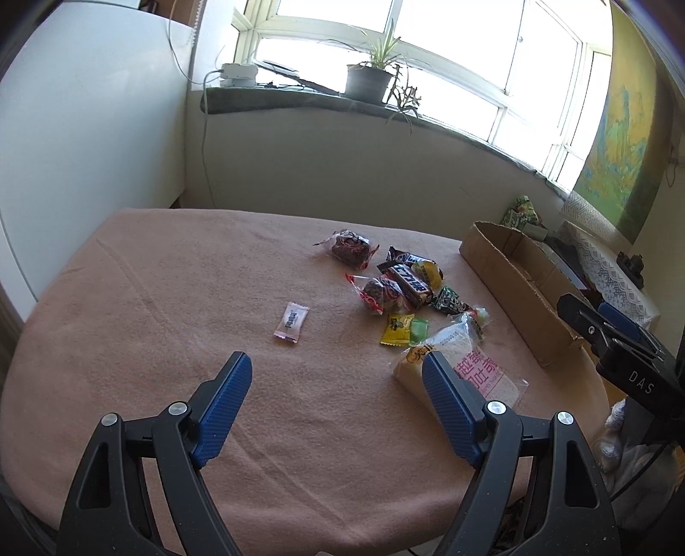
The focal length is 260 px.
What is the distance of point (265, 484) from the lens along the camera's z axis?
0.133 meters

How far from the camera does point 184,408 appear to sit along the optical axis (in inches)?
2.67

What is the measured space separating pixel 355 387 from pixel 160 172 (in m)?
0.653

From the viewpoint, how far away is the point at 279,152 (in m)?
0.663

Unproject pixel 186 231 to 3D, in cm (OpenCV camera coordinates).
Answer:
(-21.0, -7.3, 31.7)

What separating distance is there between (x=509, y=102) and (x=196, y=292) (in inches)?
78.52

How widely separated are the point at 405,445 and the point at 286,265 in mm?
228

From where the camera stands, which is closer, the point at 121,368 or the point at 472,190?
the point at 121,368

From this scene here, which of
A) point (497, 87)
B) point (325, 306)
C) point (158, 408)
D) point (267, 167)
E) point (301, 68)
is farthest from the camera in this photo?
point (497, 87)

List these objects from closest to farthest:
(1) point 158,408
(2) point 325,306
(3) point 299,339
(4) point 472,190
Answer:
(1) point 158,408
(3) point 299,339
(2) point 325,306
(4) point 472,190

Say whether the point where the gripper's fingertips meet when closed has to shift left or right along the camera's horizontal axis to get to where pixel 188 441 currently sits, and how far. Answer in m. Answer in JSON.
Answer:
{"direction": "left", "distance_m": 0.045}

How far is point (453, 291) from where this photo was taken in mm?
323

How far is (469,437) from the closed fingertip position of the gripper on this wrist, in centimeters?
7.9

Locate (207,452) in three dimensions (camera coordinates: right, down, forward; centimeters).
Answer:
(-4.0, 5.2, 6.2)

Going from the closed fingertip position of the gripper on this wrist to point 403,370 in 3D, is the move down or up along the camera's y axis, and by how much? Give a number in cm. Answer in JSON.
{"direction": "down", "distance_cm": 3.6}

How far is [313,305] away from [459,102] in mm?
1656

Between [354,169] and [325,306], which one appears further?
[354,169]

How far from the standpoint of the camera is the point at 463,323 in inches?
8.82

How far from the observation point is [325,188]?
756mm

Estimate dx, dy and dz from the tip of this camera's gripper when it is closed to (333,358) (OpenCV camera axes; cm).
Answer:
(-0.4, 3.0, 9.5)

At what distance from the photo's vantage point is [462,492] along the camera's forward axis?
0.141 metres

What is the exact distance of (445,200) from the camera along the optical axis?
836 mm

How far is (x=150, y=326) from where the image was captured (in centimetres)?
20.1

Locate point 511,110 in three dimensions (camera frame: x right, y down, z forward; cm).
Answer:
(116.7, -116.9, 118.8)

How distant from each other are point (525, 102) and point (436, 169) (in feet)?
4.587

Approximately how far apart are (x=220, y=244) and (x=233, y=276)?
0.064 m

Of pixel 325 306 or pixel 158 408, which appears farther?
pixel 325 306
